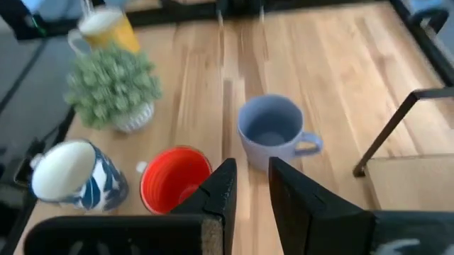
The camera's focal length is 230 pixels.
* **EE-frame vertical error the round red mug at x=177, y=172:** down: 4 inches
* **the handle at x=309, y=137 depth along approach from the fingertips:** 7 inches
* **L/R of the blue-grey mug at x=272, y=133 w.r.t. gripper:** right
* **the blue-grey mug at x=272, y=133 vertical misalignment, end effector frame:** down: 4 inches
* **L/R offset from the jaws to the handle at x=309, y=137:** right: 4 inches
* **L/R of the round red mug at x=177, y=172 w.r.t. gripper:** left
